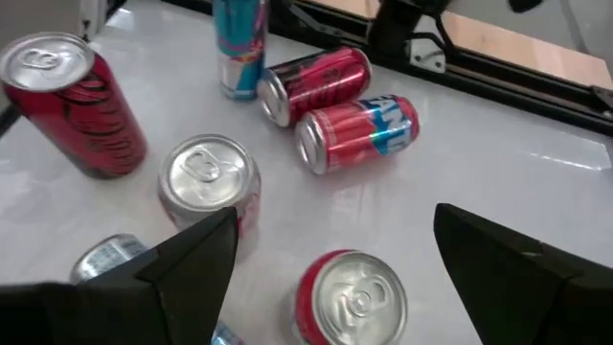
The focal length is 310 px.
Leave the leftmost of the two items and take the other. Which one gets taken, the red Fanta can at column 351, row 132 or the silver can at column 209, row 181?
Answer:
the red Fanta can
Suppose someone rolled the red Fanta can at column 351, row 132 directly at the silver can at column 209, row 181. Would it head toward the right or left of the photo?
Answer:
left
